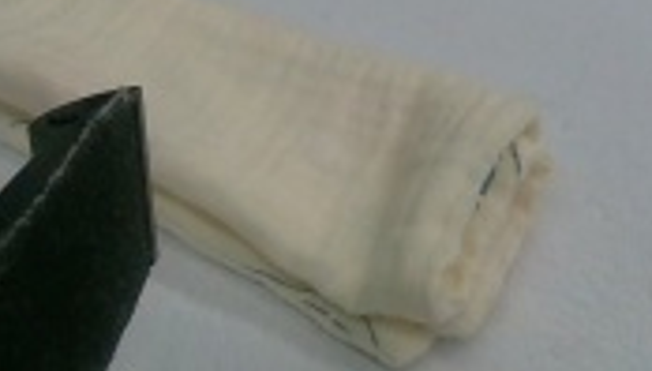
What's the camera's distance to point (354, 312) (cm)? Around 18.2 centimetres.
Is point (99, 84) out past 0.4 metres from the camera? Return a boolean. False
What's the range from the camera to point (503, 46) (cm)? Approximately 25.9 centimetres.
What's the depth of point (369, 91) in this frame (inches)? It's 8.6 inches away.
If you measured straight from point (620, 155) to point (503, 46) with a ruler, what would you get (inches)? I get 2.2 inches.
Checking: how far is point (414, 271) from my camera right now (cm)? Its depth is about 17.1 centimetres.
